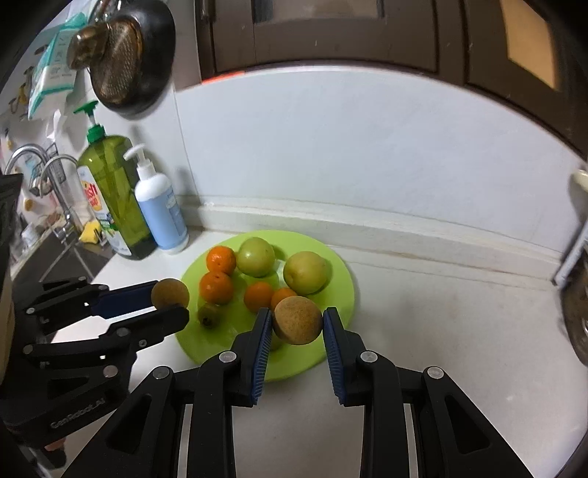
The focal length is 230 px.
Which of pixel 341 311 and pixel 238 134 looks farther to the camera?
pixel 238 134

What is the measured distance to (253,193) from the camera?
335mm

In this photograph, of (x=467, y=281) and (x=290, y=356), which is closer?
(x=290, y=356)

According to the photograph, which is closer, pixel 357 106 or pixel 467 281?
pixel 357 106

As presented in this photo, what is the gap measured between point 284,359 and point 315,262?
0.109m

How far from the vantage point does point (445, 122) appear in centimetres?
18.8

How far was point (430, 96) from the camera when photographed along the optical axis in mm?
175

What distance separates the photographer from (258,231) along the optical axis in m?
0.339

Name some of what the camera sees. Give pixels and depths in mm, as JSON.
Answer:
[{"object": "counter", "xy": [460, 331], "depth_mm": 212}]

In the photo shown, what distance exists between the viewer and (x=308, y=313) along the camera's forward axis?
11.4 cm

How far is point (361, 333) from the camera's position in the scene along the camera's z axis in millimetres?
231

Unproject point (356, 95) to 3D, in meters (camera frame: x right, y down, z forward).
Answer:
(0.067, -0.176, 0.204)

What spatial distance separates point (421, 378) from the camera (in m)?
0.066

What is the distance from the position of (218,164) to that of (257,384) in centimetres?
31.9

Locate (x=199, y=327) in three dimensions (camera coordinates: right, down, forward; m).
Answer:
(-0.110, 0.085, 0.231)

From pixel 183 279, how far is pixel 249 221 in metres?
0.139

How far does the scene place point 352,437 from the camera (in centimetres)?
14.8

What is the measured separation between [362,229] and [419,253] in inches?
3.81
